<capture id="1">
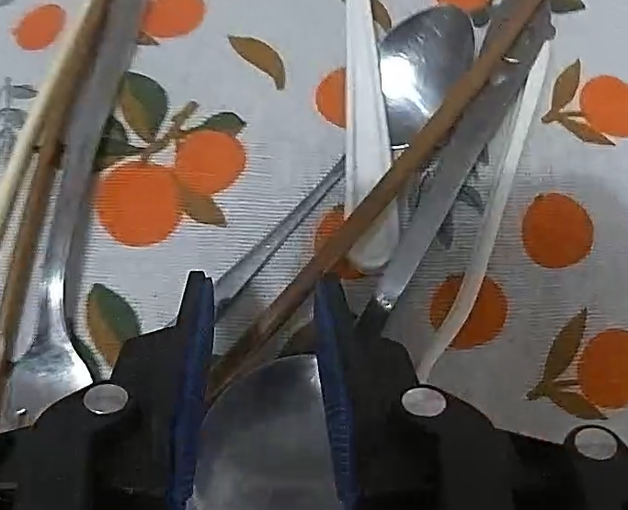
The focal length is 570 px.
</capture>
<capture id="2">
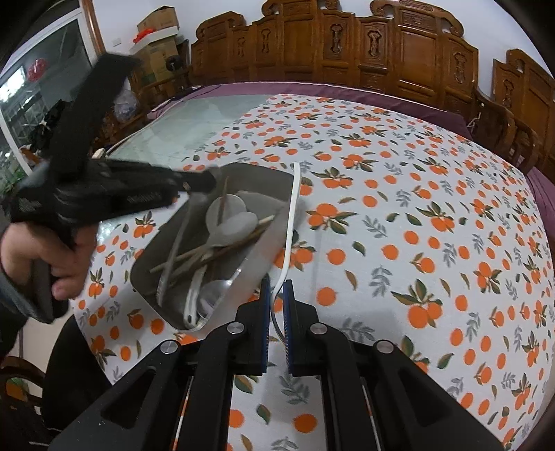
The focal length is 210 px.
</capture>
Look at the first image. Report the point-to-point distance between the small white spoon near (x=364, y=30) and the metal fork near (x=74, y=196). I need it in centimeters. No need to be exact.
10 centimeters.
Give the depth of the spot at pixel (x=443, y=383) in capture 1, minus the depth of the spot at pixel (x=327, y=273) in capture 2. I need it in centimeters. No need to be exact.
-9 centimeters.
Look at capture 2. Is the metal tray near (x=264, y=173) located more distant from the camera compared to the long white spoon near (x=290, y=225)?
Yes.
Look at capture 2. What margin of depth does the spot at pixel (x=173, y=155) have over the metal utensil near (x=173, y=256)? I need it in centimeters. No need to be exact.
22 centimeters.
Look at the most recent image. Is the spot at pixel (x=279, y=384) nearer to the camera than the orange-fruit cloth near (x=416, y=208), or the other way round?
The spot at pixel (x=279, y=384).
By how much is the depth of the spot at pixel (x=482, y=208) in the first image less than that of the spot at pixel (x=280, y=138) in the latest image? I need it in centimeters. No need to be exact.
26 centimeters.
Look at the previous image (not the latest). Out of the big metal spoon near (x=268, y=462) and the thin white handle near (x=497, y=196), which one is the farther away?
The thin white handle.
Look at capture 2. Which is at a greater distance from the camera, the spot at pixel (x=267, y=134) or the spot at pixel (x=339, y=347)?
The spot at pixel (x=267, y=134).
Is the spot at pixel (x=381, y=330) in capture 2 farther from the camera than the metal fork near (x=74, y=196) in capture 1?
Yes.
